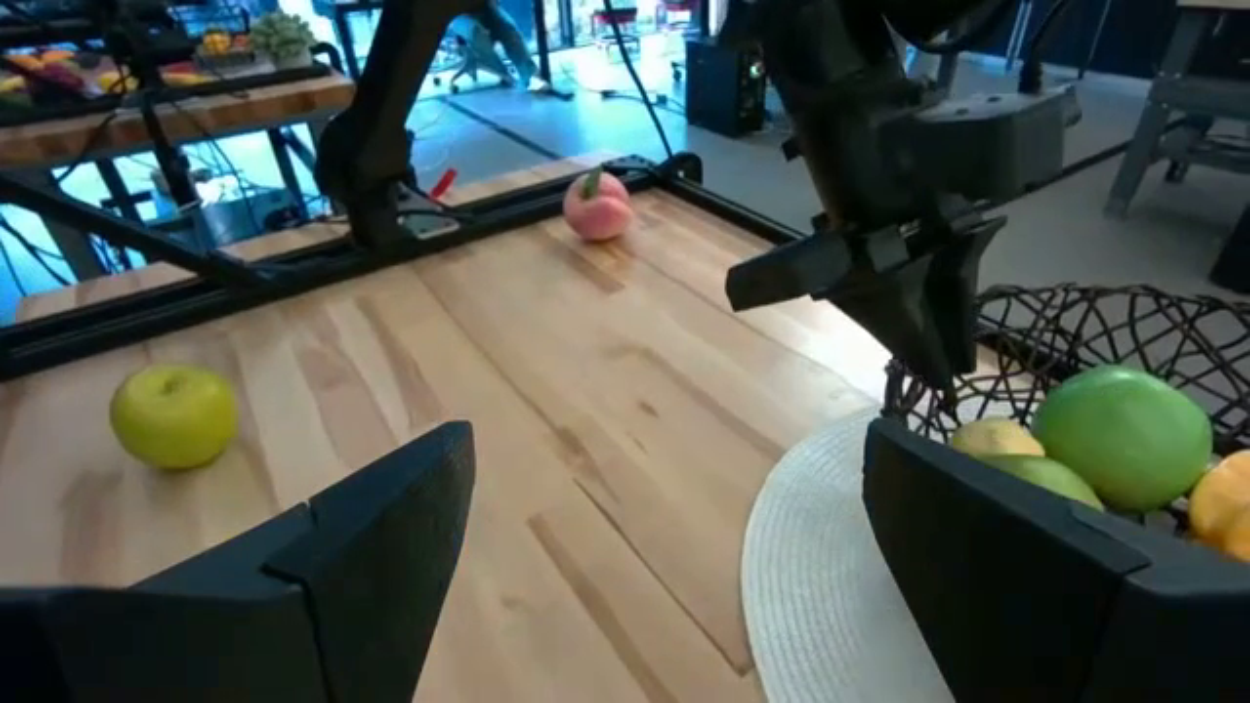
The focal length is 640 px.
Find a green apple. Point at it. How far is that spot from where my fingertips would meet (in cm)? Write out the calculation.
Where the fingertips would meet: pixel (685, 462), depth ≈ 10.9 cm
Green apple: pixel (170, 409), depth ≈ 44.2 cm
Ahead = object depth − fingertip depth = 44.2 − 10.9 = 33.3 cm
Right of the fingertips ≈ -32.6 cm
Down from the fingertips ≈ 2.1 cm
Distance = √(ahead² + right² + down²) = √(33.3² + (-32.6)² + 2.1²) = 46.6 cm
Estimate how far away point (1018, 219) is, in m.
2.846
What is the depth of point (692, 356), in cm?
55.7
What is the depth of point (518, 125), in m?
4.298
